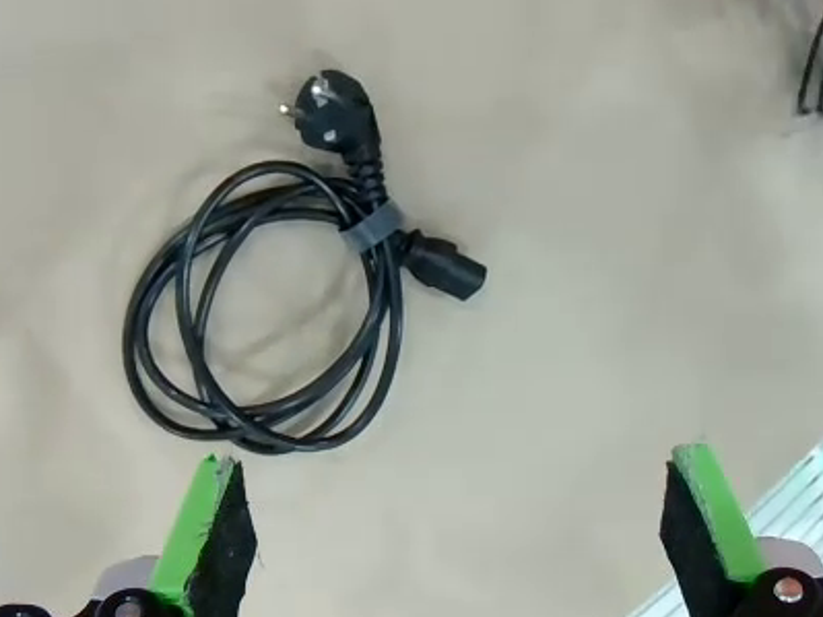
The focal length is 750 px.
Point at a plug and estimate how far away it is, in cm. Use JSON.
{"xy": [333, 118], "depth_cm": 32.3}
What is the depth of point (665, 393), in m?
0.449
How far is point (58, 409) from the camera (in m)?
0.318
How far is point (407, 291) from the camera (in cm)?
37.8
